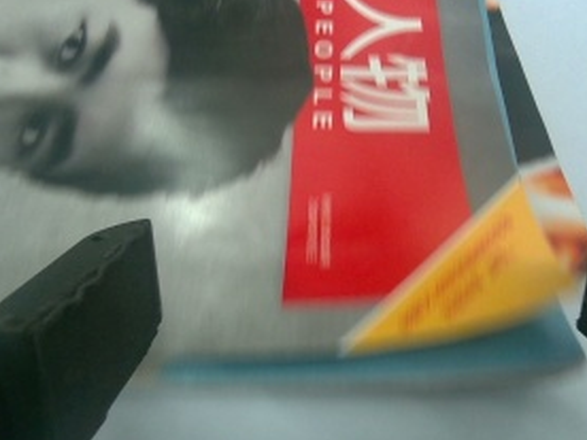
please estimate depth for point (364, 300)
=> Roughly 10.8 centimetres
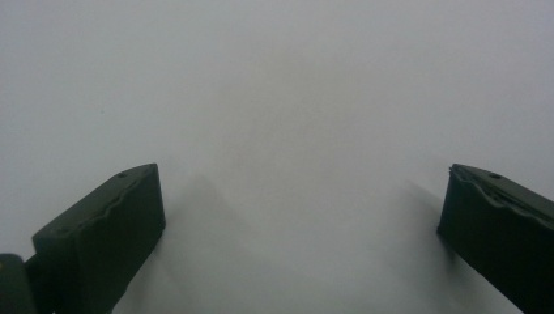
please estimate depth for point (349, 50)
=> Roughly 13.3 centimetres
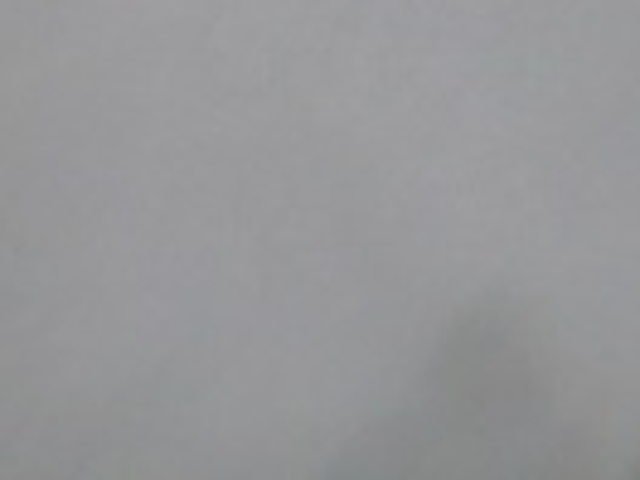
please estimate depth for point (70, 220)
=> Roughly 12.1 centimetres
